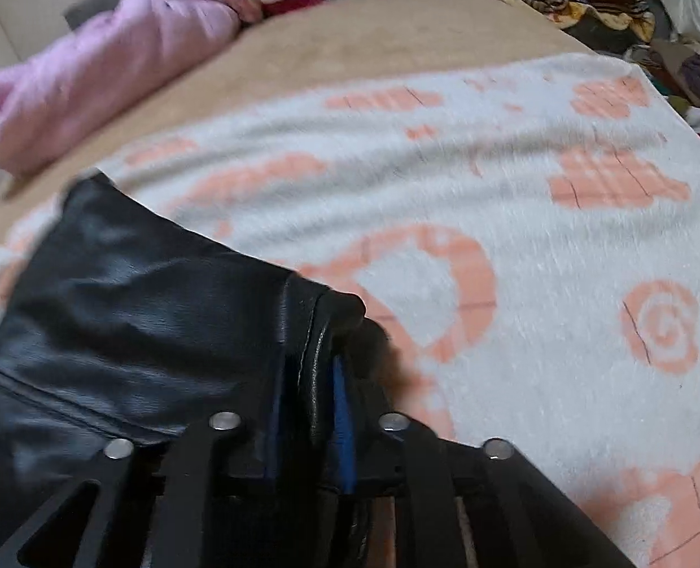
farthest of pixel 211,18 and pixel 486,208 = pixel 211,18
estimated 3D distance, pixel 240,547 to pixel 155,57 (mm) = 969
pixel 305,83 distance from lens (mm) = 441
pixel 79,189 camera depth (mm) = 138
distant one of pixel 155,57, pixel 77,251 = pixel 155,57
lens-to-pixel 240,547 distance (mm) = 65
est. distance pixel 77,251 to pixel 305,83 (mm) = 432
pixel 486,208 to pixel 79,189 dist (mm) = 248
